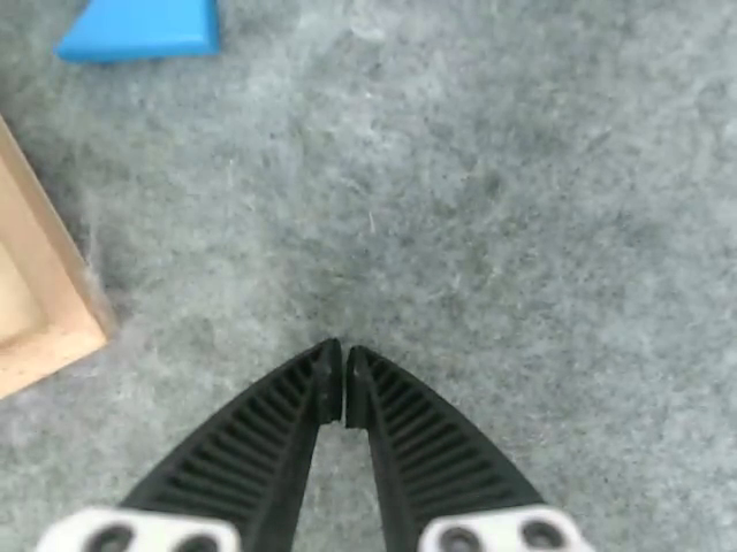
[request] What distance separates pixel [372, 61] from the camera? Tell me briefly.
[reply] Around 121 mm.
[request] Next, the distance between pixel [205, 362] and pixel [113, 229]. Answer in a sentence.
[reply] I'd say 39 mm.
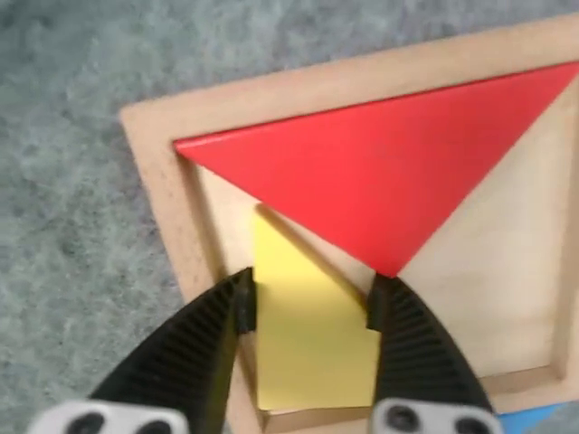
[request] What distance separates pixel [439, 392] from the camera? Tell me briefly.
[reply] Around 81 mm.
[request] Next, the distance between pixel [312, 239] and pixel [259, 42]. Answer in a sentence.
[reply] I'd say 54 mm.
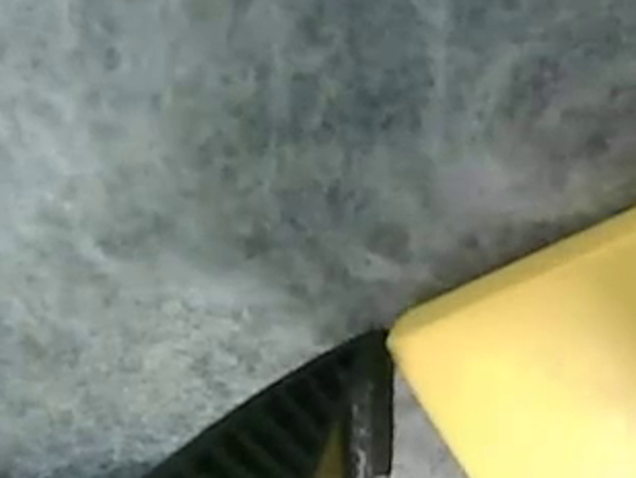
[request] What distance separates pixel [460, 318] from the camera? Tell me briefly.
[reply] Around 106 mm.
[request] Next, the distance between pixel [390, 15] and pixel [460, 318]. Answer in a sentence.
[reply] I'd say 35 mm.
